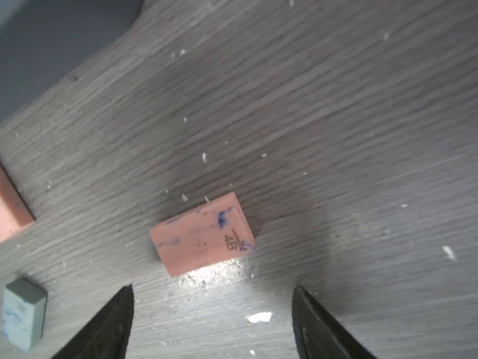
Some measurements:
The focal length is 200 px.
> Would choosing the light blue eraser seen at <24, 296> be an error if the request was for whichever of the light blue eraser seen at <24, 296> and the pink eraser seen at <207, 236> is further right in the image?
Yes.
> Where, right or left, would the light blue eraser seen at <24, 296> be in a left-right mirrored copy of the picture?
Right.
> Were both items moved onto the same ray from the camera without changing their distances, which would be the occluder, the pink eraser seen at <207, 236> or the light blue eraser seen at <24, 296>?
The pink eraser.
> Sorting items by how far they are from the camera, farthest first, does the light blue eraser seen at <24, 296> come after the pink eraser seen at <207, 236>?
No.
